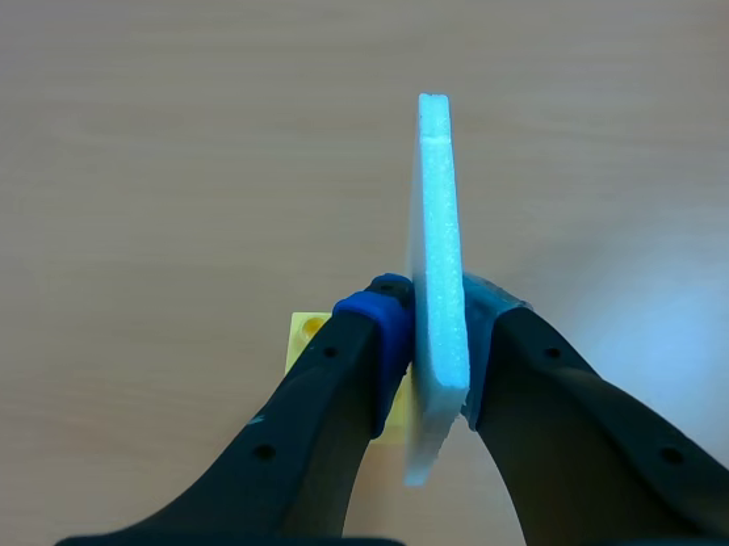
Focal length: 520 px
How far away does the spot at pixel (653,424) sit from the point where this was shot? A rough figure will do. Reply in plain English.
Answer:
Looking through the camera, the spot at pixel (653,424) is about 7 cm away.
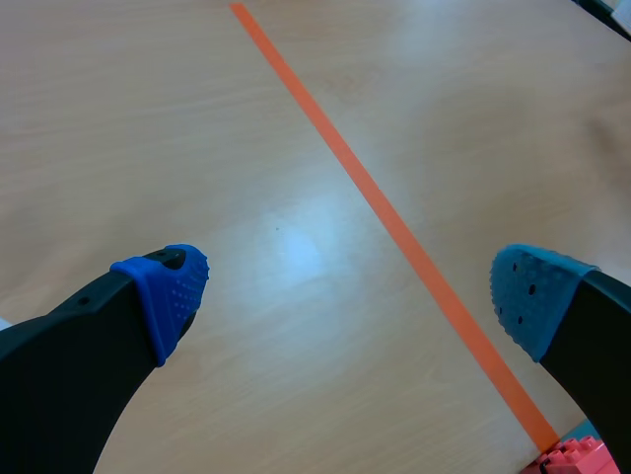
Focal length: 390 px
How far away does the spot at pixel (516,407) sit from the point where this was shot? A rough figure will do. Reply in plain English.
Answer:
Looking through the camera, the spot at pixel (516,407) is about 28 cm away.
